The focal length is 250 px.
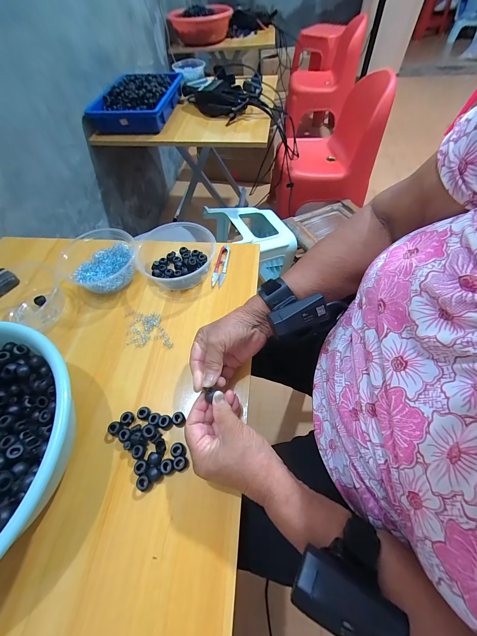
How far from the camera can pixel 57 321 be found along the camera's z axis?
0.444m

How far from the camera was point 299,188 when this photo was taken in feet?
3.275

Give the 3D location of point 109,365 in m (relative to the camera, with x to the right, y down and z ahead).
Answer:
(-0.205, 0.076, 0.396)

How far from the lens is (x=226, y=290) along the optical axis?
46.7cm

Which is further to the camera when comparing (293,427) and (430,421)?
(293,427)

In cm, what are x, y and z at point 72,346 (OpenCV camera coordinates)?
(-27.6, 4.7, 41.5)

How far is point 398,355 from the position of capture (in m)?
0.195

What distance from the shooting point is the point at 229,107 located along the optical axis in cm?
83.6

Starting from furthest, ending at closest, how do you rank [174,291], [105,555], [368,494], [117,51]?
[117,51], [174,291], [105,555], [368,494]

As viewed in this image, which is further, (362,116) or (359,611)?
(362,116)

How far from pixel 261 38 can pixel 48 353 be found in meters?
2.004

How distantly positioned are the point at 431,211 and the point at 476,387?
17.0 centimetres

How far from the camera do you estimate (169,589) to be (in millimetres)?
258

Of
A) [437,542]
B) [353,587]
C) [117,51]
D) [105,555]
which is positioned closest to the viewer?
[437,542]

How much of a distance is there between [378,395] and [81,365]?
0.415 meters

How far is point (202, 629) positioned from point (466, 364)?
0.335 metres

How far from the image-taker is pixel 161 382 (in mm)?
377

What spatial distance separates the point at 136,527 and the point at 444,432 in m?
0.328

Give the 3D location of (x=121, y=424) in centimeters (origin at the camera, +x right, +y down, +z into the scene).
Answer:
(-16.0, 14.5, 34.1)

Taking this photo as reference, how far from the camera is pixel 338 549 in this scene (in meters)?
0.197

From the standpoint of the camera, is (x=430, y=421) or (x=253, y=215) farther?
(x=253, y=215)

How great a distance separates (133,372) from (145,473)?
14.4 centimetres

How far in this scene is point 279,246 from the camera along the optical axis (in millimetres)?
862
